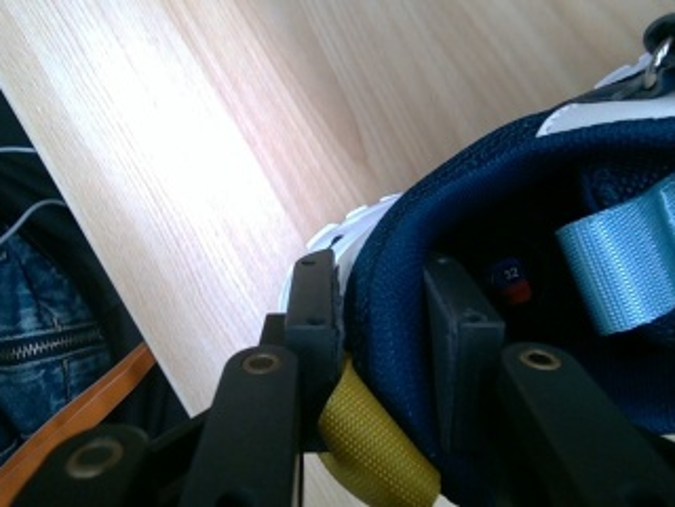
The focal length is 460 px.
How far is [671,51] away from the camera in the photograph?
8.8 cm

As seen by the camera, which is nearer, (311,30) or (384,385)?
(384,385)

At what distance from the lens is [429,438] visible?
0.079 meters

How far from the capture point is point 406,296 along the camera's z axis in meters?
0.088

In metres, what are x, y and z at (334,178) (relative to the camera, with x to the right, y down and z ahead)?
(-0.001, -0.032, 0.195)

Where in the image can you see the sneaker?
(564,263)

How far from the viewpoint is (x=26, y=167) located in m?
0.266

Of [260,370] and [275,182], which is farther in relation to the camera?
[275,182]

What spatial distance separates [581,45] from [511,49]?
28 millimetres

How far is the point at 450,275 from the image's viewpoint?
88 millimetres

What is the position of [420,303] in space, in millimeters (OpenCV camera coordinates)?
(16, 10, 89)

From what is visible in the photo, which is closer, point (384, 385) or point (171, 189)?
point (384, 385)

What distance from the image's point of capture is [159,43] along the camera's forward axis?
7.90 inches

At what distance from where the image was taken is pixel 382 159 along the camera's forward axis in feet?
0.633

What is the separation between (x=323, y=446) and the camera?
0.259 feet

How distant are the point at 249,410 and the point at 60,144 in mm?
196

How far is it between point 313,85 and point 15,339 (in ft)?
0.650

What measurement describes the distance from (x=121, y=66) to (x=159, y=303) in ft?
0.349
